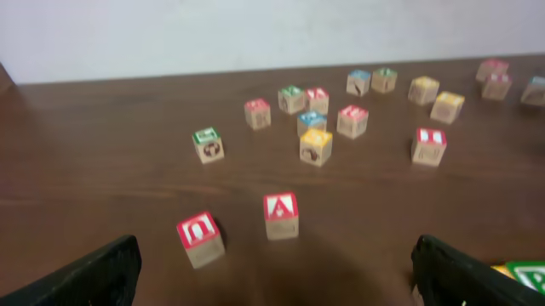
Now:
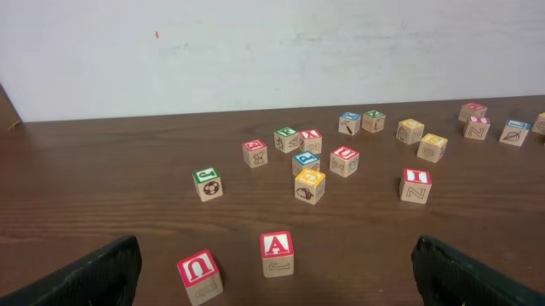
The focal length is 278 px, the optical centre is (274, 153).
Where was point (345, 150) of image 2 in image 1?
[353, 109]
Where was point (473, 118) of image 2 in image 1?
[493, 76]
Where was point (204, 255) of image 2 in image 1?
[205, 217]
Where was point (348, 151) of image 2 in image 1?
[357, 110]
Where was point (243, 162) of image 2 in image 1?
[245, 123]
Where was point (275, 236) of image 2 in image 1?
[279, 198]
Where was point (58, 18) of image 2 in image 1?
out of view
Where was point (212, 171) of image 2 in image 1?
[212, 131]
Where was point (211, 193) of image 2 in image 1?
[212, 155]
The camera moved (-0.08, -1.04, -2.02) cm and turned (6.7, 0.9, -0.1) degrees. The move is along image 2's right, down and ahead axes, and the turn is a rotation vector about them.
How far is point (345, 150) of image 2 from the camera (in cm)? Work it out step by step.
Match in image 1: (353, 109)
Lens distortion: small
With the camera's turn undone = (353, 109) rotated by (-6.7, -0.9, 0.1) degrees = (347, 142)
Parallax in y = 142 - 150 = -8 px, too small to triangulate
Depth: about 40.4 cm
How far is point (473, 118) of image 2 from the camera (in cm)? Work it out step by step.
Match in image 1: (493, 76)
Lens distortion: small
With the camera's turn undone = (493, 76) rotated by (-6.7, -0.9, 0.1) degrees = (481, 111)
Parallax in x = 481 - 473 = 8 px, too small to triangulate
Depth: about 46.7 cm
